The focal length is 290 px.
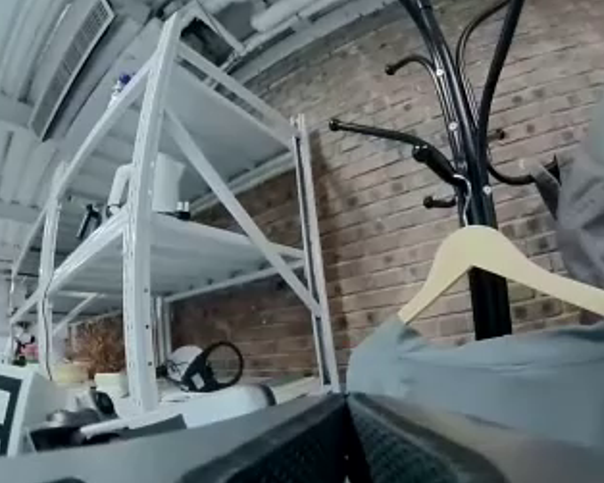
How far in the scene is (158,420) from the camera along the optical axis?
0.420ft

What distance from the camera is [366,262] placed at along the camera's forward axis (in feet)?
3.125

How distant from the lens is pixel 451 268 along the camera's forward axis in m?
0.310

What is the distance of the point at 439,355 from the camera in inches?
11.90

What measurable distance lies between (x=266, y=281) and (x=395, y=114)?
0.825m

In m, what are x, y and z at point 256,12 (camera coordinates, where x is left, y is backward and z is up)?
(0.247, -1.213, 1.095)

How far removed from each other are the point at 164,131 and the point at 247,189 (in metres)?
0.492

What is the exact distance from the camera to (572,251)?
0.239 metres

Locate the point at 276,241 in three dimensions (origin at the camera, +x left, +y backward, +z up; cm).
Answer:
(10.7, -119.6, 0.0)

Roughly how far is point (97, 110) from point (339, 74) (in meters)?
1.510

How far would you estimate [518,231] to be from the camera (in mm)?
690

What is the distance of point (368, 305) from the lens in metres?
0.921

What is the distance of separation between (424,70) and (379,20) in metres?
0.410

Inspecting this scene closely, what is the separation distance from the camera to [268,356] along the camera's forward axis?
1.130 meters

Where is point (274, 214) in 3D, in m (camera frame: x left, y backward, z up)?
(0.118, -1.226, 0.113)

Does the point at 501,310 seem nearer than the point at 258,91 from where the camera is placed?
Yes

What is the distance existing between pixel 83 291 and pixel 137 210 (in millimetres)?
944

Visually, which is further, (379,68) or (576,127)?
(379,68)

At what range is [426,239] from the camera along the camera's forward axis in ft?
2.781

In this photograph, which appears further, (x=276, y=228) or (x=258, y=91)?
(x=258, y=91)

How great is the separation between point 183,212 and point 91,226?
0.459 metres

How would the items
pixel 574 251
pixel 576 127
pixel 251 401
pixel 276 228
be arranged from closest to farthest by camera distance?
pixel 251 401, pixel 574 251, pixel 576 127, pixel 276 228

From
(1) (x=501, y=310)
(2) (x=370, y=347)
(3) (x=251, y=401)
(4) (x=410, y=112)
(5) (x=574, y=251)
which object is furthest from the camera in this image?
(4) (x=410, y=112)
